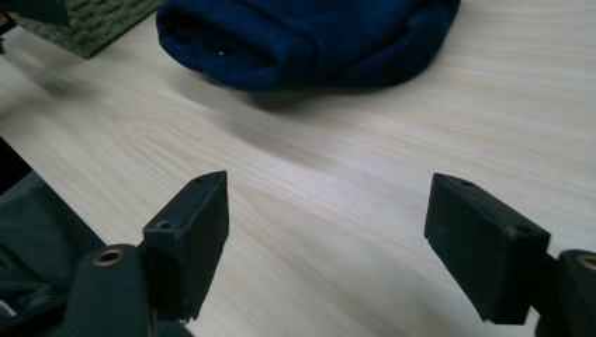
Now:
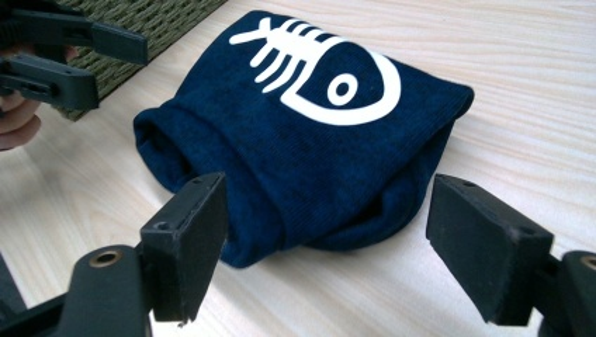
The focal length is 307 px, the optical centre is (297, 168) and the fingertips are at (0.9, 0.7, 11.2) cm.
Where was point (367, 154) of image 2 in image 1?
out of view
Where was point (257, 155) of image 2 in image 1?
[283, 6]
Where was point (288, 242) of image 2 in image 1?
[322, 60]
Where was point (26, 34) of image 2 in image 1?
out of view
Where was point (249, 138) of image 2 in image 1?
out of view
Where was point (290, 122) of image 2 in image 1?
out of view
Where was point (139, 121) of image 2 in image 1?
[163, 12]
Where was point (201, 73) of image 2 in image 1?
out of view
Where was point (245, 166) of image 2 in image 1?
[271, 18]
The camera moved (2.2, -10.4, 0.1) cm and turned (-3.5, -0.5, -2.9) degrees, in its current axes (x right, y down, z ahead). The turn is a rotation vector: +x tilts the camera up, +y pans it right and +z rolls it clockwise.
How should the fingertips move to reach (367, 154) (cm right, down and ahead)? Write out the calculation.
In image 1: out of view, so can't triangulate
Depth ≈ 17.3 cm
Right of the camera = (x - centre x) * depth / focal length = (367 - 297) * 17.3 / 307 = 3.9 cm
Down from the camera = (y - centre y) * depth / focal length = (154 - 168) * 17.3 / 307 = -0.8 cm
Offset = (right, down, depth) - fingertips = (3.9, -0.8, 17.3) - (0.9, 0.7, 11.2) = (3.0, -1.5, 6.1) cm
If I closed now, would that point be between the fingertips? no
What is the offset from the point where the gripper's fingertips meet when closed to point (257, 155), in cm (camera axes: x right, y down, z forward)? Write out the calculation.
In image 1: (283, 6)
Lens distortion: small
Without the rotation = (283, 6) rotated by (3.5, 0.5, 2.9) degrees = (294, -19)
Shift in y = -19 - 155 = -174 px
Pixels from centre = -19 - 168 = -187 px
Depth = (focal length * move down - pixels from centre * move ahead) / shift = (307 * (-10.4) - (-187) * 0.1) / (-174) = (-3192.8 - (-18.7)) / (-174) = -3174.1 / (-174) = 18.2 cm
Right of the camera = (x - centre x) * depth / focal length = (257 - 297) * 18.2 / 307 = -2.4 cm
Down from the camera = (y - centre y) * depth / focal length = (155 - 168) * 18.2 / 307 = -0.8 cm
Offset = (right, down, depth) - fingertips = (-2.4, -0.8, 18.2) - (0.9, 0.7, 11.2) = (-3.3, -1.5, 7.0) cm
If I closed now, would that point be between the fingertips? no
